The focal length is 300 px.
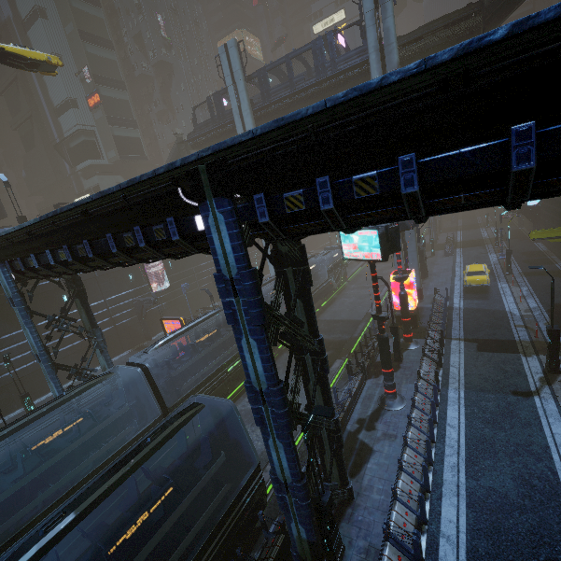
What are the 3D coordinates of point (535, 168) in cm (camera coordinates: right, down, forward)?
(318, -139, 371)

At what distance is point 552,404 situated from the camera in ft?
43.1

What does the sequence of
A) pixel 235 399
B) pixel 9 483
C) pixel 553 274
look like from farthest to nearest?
1. pixel 553 274
2. pixel 235 399
3. pixel 9 483

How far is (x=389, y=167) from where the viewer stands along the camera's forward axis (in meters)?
4.62

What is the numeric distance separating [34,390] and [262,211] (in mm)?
29892

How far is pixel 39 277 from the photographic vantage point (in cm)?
1372

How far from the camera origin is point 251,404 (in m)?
7.85

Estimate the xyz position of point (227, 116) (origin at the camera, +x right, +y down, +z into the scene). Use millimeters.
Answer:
(-5827, -17991, 33259)

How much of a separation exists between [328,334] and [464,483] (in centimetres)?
1724

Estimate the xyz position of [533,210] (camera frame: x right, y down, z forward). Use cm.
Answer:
(3145, -867, 3687)

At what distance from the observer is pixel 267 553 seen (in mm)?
8771

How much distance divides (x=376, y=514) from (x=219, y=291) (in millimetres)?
9794

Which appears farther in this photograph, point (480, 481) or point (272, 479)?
point (480, 481)

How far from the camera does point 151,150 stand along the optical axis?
6939 centimetres

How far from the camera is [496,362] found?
16745mm

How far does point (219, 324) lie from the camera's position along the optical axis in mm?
21658

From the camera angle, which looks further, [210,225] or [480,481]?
[480,481]

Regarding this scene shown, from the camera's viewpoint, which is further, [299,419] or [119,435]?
[119,435]

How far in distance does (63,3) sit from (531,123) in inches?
2637

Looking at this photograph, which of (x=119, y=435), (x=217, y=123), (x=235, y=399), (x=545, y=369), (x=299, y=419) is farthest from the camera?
(x=217, y=123)

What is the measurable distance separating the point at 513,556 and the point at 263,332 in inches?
387

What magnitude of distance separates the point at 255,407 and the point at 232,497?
4441 mm

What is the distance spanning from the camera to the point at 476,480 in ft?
34.9
